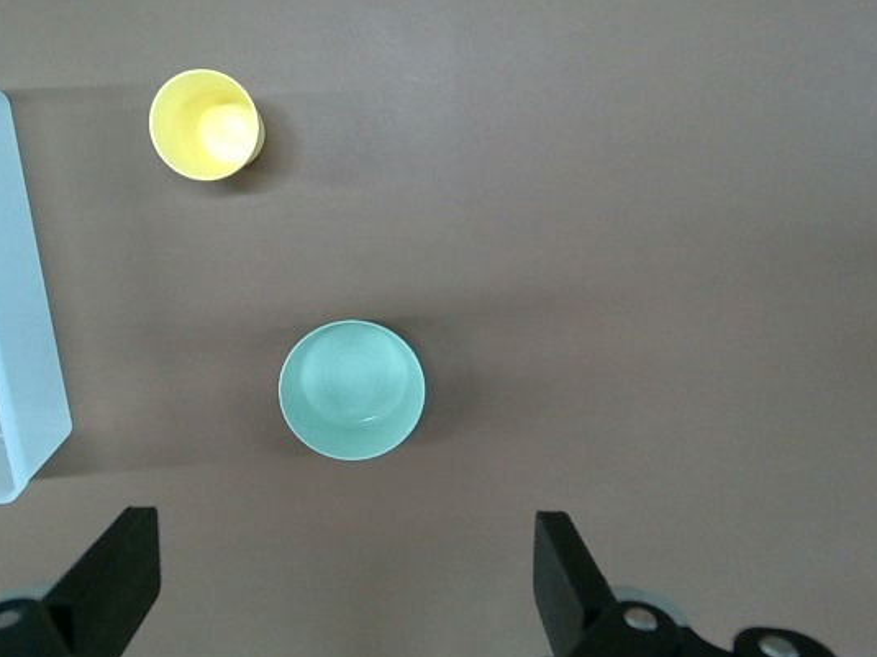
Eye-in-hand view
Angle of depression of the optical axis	74 degrees
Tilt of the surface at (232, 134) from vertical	88 degrees
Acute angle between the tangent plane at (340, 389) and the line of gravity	88 degrees
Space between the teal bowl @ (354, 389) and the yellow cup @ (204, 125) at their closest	0.148 m
